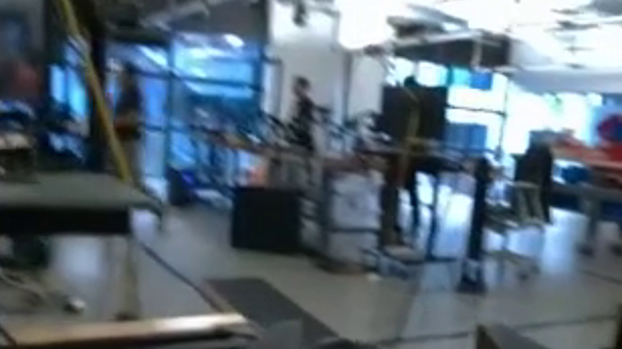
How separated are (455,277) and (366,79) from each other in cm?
179.4

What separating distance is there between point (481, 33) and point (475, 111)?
2.063 ft

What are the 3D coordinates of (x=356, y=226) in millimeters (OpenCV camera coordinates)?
(385, 442, 5418)

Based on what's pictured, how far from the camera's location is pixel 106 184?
4.204 feet

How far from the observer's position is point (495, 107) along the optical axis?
5309mm

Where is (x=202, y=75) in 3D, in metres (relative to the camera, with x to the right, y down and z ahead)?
(-0.910, -0.831, 5.713)

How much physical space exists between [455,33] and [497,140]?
930 millimetres

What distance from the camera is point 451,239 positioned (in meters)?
5.225

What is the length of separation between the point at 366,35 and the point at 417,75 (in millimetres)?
539

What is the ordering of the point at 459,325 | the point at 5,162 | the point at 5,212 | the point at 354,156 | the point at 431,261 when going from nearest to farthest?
the point at 5,162 → the point at 5,212 → the point at 459,325 → the point at 431,261 → the point at 354,156

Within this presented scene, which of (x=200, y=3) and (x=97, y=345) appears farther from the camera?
(x=200, y=3)

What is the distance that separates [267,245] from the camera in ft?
17.533

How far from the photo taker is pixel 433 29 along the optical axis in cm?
539.7

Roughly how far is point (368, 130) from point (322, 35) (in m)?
0.942

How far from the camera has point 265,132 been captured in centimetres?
565.5

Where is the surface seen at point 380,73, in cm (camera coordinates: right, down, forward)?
(58.8, -82.9, 551.7)

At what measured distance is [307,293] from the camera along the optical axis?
4385 mm

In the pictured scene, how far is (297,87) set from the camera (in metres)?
5.634

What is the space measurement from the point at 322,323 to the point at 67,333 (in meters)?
3.041

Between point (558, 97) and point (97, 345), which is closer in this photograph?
point (97, 345)

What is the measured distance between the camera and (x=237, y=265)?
4899 mm

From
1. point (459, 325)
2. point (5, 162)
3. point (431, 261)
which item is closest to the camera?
point (5, 162)

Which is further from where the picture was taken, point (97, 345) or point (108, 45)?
point (108, 45)
